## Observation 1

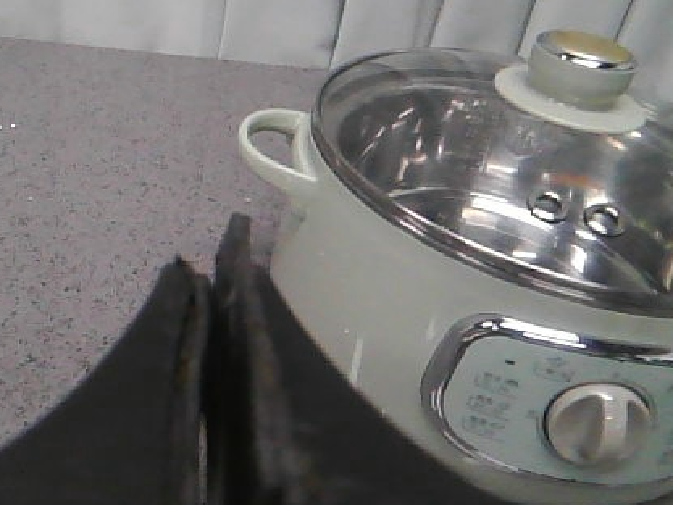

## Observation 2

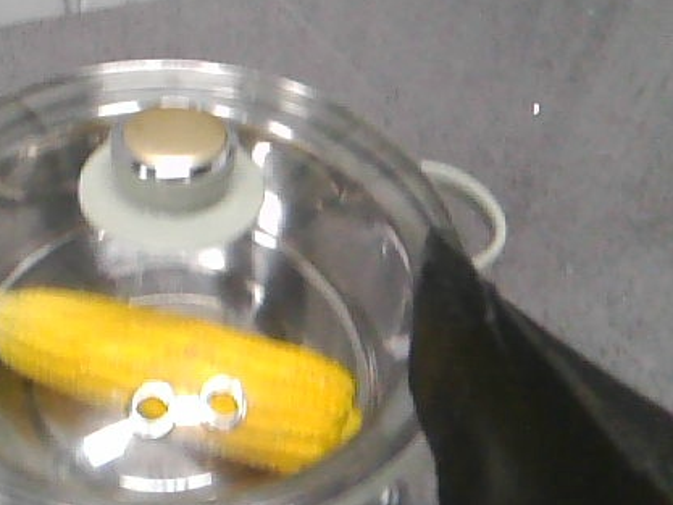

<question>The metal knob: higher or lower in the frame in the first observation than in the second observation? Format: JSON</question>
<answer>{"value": "lower"}</answer>
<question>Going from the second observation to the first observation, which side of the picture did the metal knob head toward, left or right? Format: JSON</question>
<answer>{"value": "right"}</answer>
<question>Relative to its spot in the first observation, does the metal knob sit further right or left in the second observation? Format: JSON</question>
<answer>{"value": "left"}</answer>
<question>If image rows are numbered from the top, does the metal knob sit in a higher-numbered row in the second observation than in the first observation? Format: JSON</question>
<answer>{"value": "no"}</answer>
